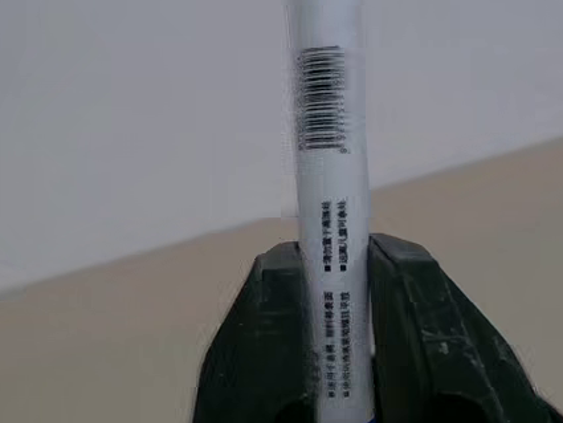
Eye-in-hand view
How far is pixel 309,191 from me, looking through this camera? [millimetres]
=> It's about 93 mm away.
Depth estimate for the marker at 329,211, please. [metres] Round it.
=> 0.09 m from the camera.
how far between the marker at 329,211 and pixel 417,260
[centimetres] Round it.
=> About 2 cm, straight-line.
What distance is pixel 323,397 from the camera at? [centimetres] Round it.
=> Somewhere near 9 cm.
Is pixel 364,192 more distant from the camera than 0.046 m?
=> Yes.
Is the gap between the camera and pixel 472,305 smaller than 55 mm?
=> No.
